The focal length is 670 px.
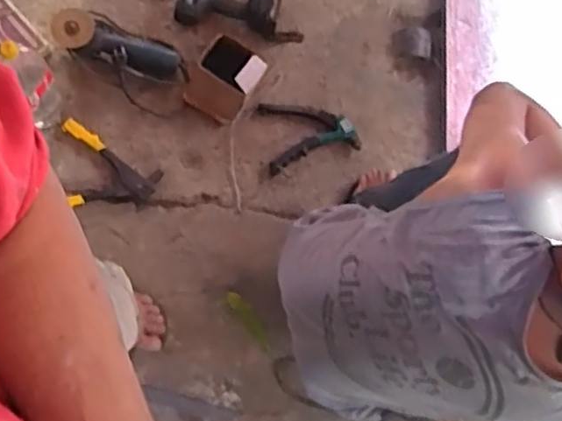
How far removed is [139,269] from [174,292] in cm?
9.2

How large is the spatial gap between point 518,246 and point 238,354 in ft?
2.414

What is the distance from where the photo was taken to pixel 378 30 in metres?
1.633

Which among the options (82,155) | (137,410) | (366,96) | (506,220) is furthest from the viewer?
(366,96)

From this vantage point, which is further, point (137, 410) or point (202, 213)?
point (202, 213)

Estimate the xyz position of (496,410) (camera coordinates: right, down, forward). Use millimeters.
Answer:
(272, 255, 948)

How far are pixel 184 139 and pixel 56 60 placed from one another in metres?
0.349

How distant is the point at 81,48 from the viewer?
1.419 metres

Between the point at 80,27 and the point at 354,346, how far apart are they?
2.943 feet

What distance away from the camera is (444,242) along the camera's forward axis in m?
0.910

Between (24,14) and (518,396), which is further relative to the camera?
(24,14)

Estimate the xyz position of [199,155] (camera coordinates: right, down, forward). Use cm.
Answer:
(-18.8, -12.6, 150.7)

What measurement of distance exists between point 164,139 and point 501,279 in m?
0.815

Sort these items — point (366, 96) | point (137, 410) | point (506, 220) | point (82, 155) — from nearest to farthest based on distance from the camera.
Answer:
point (137, 410) < point (506, 220) < point (82, 155) < point (366, 96)

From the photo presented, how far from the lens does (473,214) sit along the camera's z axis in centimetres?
89.3

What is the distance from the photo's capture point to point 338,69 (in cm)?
164.1

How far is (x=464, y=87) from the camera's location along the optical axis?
5.124 ft

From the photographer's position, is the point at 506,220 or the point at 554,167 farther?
the point at 554,167

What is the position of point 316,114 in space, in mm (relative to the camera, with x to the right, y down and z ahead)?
(76, -225, 1563)

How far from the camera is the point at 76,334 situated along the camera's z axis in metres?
0.348

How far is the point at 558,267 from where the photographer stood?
898 mm

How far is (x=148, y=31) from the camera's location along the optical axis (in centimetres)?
154.1

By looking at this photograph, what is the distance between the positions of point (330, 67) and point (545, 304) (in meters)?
0.907
